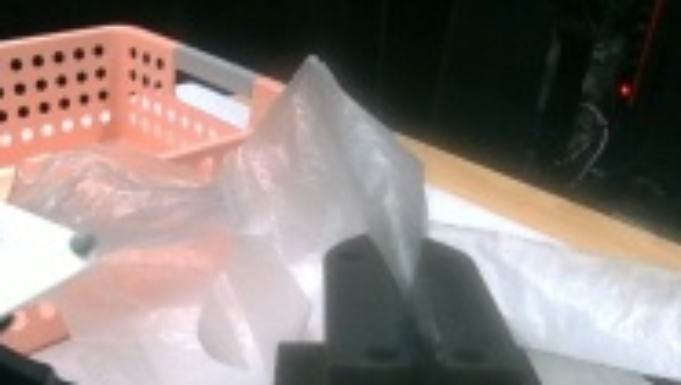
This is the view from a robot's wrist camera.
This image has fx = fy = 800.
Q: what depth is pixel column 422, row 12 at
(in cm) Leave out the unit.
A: 160.2
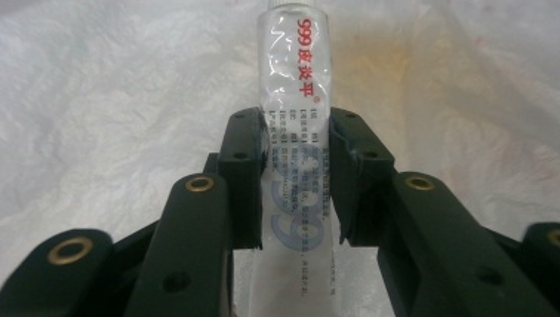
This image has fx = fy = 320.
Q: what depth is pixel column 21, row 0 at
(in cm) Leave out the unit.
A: 18.8
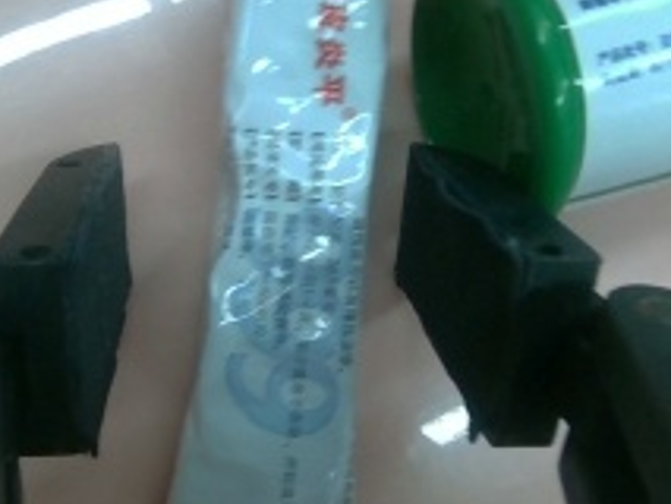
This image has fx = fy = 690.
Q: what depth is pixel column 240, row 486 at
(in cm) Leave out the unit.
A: 9.4
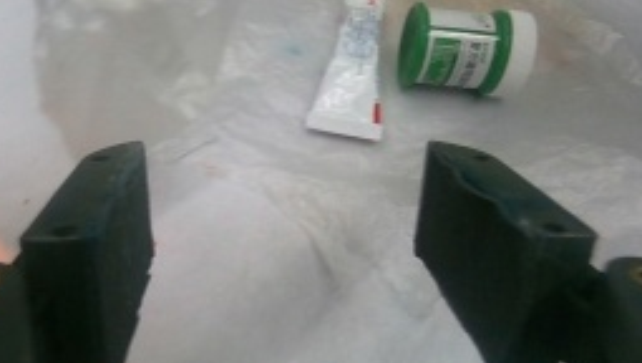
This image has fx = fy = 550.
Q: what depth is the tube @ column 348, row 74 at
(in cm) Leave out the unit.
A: 27.1
